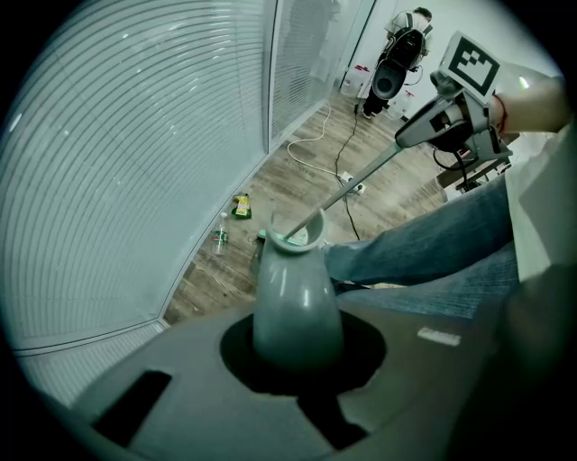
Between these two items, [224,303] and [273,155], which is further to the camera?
[273,155]

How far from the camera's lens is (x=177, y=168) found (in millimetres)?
357

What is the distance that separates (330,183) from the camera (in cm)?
90.0

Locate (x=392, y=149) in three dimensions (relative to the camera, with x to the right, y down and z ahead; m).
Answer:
(0.172, -0.135, 0.177)

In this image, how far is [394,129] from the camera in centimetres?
140.3

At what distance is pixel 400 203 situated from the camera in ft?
3.13

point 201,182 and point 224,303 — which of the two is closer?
point 201,182

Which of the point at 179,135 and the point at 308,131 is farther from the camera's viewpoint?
the point at 308,131

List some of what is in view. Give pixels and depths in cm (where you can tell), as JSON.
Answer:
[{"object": "blinds", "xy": [135, 153]}, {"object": "yellow packet", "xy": [240, 207], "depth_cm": 73.7}, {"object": "small bottle", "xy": [221, 238], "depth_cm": 64.9}, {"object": "wood floor", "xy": [270, 180], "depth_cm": 84.5}, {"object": "grey handle", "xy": [359, 184]}]

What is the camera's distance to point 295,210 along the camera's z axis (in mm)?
805

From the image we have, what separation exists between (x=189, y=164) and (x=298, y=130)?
3.296 ft

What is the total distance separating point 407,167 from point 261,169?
60.52 inches

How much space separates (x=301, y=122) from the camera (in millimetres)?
1058

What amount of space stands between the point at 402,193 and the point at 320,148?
834mm

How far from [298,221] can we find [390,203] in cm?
78.2

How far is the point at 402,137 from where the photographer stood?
0.487 feet

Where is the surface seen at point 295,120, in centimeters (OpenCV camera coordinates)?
(3.9, -93.3, 97.6)

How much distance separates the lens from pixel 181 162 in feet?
1.18
